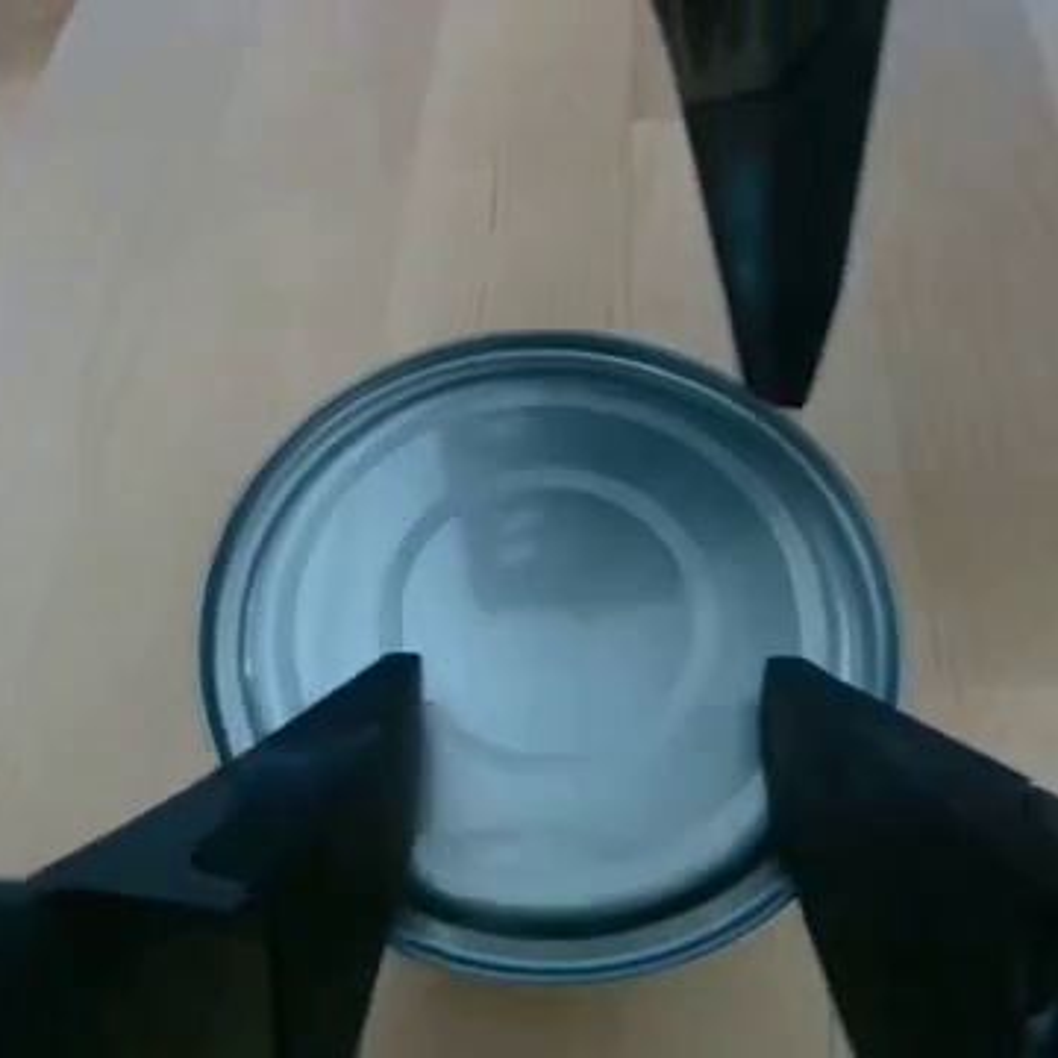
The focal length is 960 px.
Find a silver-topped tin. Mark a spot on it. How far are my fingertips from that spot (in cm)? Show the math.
Where the fingertips would meet: pixel (593, 704), depth: about 11.0 cm
Silver-topped tin: pixel (545, 515), depth: about 11.6 cm
Forward = object depth - fingertip depth = 11.6 - 11.0 = 0.6 cm
Right of the fingertips: about -0.5 cm
Down from the fingertips: about -2.2 cm
Distance = sqrt(forward^2 + right^2 + down^2) = sqrt(0.6^2 + (-0.5)^2 + (-2.2)^2) = 2.3 cm
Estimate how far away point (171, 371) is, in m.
0.172
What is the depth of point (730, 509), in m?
0.114
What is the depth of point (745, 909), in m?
0.096
